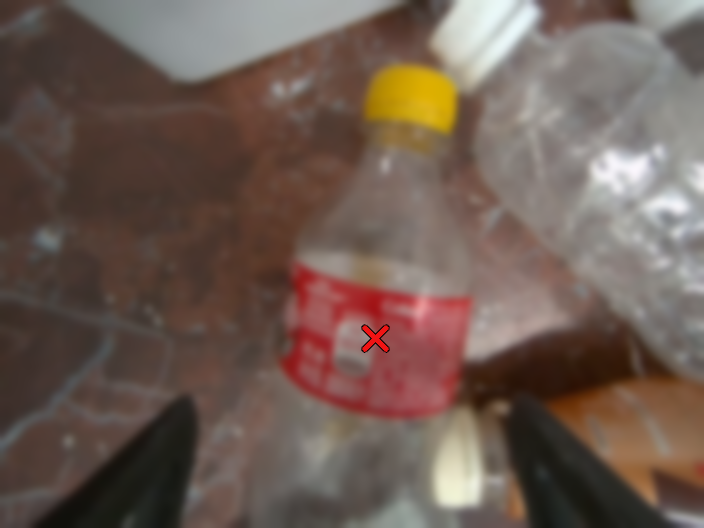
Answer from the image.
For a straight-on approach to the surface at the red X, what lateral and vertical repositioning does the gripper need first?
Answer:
right 0.6 cm, up 2.1 cm
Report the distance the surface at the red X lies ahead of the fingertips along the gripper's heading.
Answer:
0.6 cm
